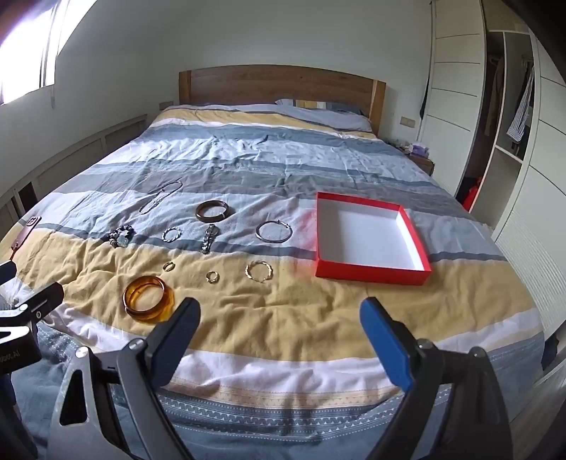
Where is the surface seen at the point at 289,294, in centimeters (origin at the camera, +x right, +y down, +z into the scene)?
(1.3, 8.1, 30.4)

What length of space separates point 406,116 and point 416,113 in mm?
121

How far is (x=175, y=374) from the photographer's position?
18.8cm

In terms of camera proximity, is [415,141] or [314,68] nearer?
[314,68]

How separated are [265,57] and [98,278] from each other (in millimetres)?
1969

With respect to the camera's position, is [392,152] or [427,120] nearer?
[392,152]

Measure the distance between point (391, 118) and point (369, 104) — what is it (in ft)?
0.914

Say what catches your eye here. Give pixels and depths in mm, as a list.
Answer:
- red box [368,237]: 417 mm
- headboard [279,85]: 1522 mm

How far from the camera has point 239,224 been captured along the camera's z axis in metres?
0.422

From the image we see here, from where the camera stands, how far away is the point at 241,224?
0.423m

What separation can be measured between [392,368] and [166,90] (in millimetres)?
2398

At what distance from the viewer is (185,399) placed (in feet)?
0.545

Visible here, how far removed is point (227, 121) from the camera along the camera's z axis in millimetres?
1293

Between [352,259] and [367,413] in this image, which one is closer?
[367,413]

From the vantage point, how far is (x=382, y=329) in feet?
0.275

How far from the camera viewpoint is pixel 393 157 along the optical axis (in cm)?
96.1

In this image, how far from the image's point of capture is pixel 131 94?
1339 mm

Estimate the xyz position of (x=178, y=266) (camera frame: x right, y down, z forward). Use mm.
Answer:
(-163, 45, 322)
